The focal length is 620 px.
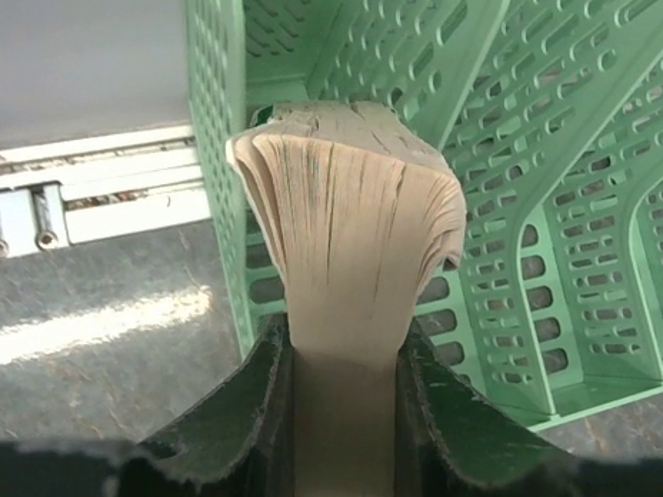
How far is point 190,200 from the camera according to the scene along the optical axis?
0.431 m

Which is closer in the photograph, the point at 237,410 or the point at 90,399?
the point at 237,410

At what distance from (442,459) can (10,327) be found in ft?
1.234

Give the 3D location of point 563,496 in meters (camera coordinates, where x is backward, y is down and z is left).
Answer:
(-0.036, 0.015, -0.014)

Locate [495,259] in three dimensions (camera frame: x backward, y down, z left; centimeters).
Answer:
(-38.0, 0.7, -10.2)

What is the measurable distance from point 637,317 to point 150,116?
0.348 metres

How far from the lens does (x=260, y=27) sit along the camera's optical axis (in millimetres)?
344

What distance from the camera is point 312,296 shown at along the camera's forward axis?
0.123m

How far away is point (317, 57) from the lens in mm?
391

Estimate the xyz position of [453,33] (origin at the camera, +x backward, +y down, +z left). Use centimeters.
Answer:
(-22.4, -7.8, -4.5)

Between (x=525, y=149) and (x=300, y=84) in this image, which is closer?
(x=525, y=149)

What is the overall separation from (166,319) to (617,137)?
0.998 ft

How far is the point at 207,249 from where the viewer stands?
412 millimetres

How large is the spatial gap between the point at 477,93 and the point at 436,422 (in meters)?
0.311

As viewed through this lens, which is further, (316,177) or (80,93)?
(80,93)

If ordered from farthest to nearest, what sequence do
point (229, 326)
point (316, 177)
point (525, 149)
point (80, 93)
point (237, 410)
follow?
point (229, 326) > point (80, 93) > point (525, 149) > point (316, 177) > point (237, 410)

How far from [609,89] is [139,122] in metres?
0.308

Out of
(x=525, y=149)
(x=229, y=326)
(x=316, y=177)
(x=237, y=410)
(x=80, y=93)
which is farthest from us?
(x=229, y=326)

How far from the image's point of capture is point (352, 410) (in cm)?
12.5

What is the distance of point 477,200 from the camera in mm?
388

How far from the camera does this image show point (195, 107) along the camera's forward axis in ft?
1.305

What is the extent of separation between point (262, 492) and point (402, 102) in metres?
0.220

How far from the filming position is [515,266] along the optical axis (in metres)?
0.357
